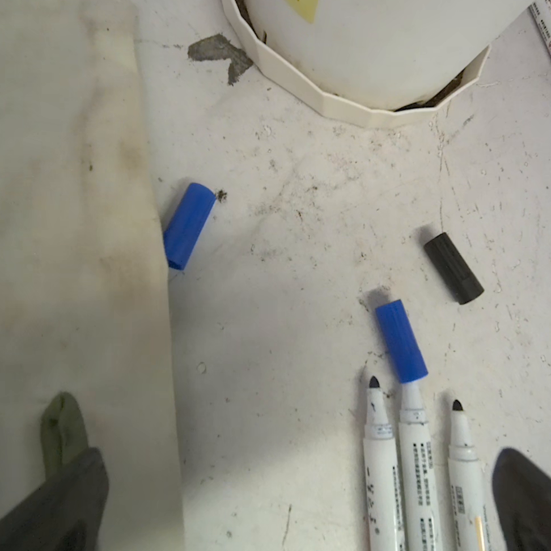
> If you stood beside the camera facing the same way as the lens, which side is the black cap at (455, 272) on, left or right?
right
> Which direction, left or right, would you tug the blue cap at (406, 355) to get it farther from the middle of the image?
right
